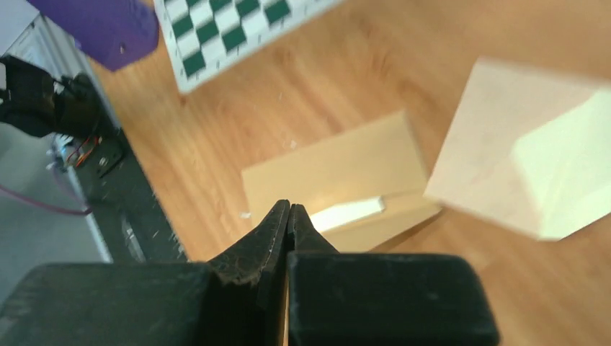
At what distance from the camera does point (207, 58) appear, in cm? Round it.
47 cm
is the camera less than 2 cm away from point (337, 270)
no
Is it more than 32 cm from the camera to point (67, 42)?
yes
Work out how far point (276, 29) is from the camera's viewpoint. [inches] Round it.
17 in
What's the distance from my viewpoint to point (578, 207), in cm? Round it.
29 cm
